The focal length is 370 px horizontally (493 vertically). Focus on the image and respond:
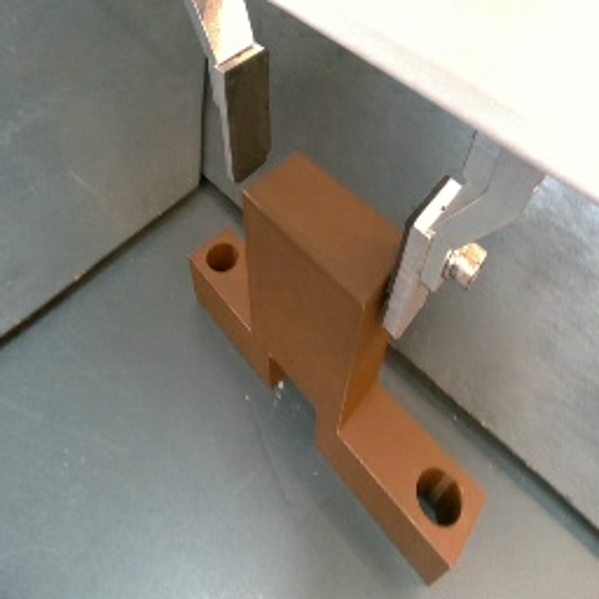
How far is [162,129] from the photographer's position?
274 millimetres

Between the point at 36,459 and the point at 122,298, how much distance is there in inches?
3.40

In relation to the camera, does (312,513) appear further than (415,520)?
Yes

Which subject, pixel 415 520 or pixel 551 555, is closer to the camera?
pixel 415 520

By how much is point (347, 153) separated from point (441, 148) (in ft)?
0.19

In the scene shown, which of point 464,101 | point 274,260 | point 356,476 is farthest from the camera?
point 356,476

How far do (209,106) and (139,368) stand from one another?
168 mm

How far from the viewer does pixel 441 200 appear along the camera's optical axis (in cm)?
11.3

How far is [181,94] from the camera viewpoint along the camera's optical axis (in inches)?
11.09

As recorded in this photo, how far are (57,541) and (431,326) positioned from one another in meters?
0.21

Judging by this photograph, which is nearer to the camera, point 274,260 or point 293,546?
point 274,260

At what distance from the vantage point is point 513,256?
0.627ft

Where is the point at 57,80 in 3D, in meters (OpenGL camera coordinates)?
(-0.152, 0.107, -0.235)

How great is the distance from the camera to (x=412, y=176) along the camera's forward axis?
0.22 m

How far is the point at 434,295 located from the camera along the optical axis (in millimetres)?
208

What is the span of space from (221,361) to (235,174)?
93mm

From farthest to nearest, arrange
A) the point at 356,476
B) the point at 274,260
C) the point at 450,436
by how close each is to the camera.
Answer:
the point at 450,436
the point at 356,476
the point at 274,260

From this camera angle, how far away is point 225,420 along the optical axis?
8.06 inches

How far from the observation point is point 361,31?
3.00 inches

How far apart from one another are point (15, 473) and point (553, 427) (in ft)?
0.90

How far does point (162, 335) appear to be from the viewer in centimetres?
23.1

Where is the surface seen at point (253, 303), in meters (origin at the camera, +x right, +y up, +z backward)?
(-0.019, 0.000, -0.177)

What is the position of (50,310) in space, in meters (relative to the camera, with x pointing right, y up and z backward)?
(-0.159, -0.004, -0.238)
